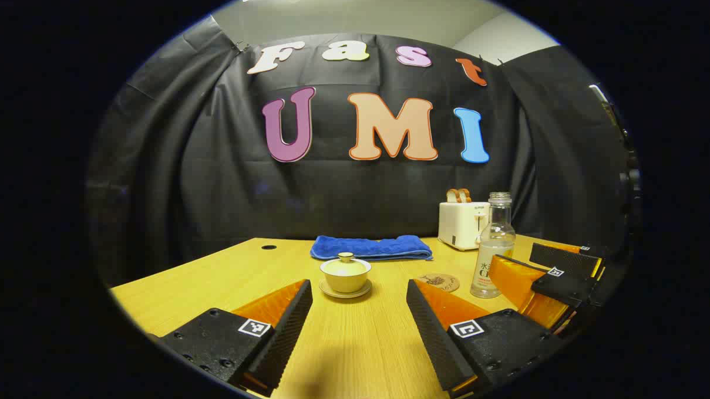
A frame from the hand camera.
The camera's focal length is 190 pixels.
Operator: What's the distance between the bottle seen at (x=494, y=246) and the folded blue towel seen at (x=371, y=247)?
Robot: roughly 12.7 in
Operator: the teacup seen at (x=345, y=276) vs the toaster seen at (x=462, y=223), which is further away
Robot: the toaster
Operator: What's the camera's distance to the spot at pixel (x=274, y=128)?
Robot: roughly 26.3 in
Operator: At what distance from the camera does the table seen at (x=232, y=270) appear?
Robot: roughly 14.4 in
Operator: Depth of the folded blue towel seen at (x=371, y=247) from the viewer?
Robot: roughly 19.3 in
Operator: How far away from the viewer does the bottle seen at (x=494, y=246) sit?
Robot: roughly 9.0 in
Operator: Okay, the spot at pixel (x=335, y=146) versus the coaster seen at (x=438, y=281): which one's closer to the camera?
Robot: the coaster seen at (x=438, y=281)
